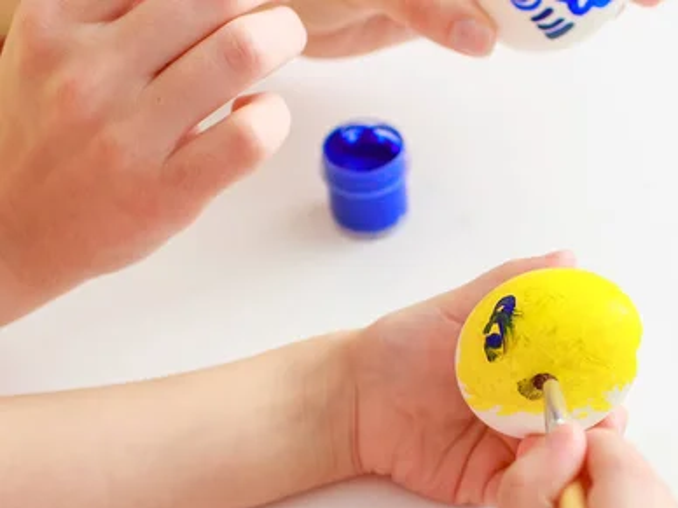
Prompt: Guess how far the point at 249,428 is from the lens. Report lengths in cm. Roughly is fine.
Response: 61cm.

Prompt: From the camera, how far is the yellow painted egg @ 547,346 in cm? Roughly is fine.
Response: 55cm.

Prompt: What is the depth value of the point at 21,501 in cm? Roughly is fine.
Response: 58cm.

Prompt: How much distance separates the camera from the point at 89,250 in cm? Roughly is fine.
Response: 58cm.

Prompt: Give me the depth of the point at 110,306. Report lengths in cm. Roughly is fine.
Response: 66cm.

